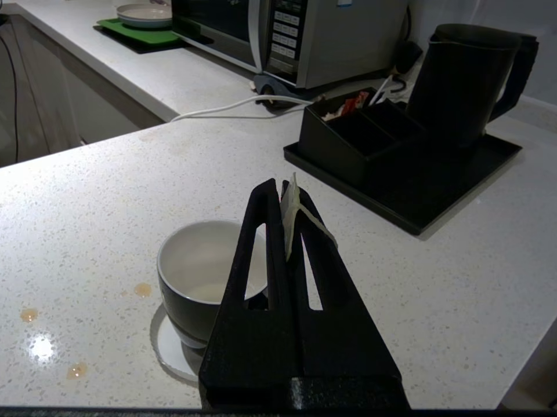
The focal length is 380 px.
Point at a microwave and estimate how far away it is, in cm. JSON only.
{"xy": [315, 35], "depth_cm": 70.1}
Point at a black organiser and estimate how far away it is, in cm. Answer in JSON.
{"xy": [351, 133], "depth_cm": 55.6}
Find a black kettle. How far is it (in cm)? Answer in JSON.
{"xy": [460, 81], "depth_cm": 55.5}
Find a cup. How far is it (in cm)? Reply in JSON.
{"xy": [200, 273], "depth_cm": 34.8}
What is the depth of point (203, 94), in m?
0.789
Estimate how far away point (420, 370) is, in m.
0.335
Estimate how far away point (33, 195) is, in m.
0.491
